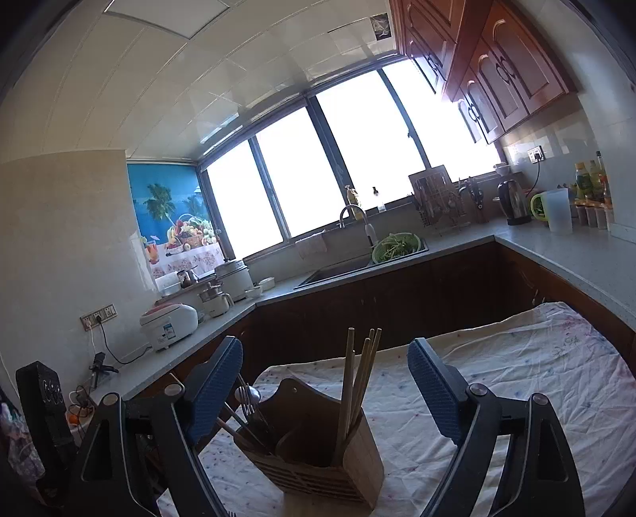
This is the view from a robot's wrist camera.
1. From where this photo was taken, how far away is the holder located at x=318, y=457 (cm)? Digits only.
21.9
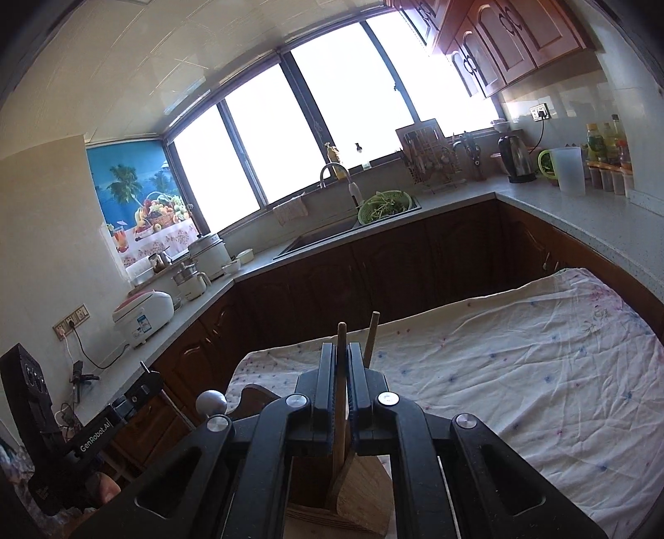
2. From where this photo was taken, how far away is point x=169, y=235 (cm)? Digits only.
173.1
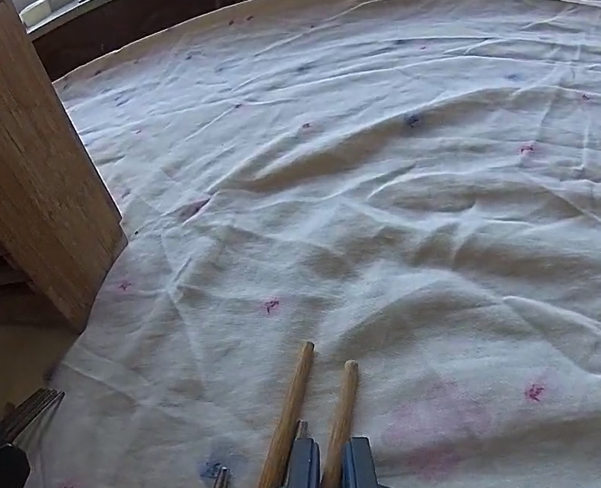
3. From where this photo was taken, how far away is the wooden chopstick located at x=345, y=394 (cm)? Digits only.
13.2
